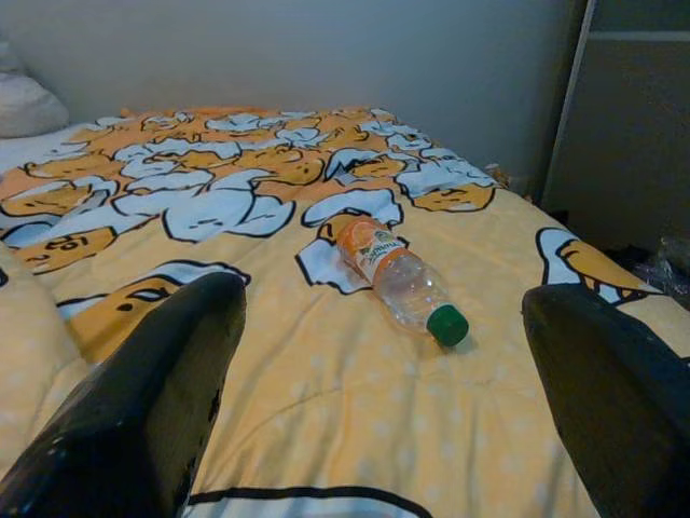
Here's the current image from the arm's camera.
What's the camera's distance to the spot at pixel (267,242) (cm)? Around 51.2 centimeters
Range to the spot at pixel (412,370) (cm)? Around 33.6 centimeters
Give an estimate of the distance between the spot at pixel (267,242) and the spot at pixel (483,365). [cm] Around 28.0 centimeters
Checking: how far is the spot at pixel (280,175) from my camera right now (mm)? Around 720 millimeters
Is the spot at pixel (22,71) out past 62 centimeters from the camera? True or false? True
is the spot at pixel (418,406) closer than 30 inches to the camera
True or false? True
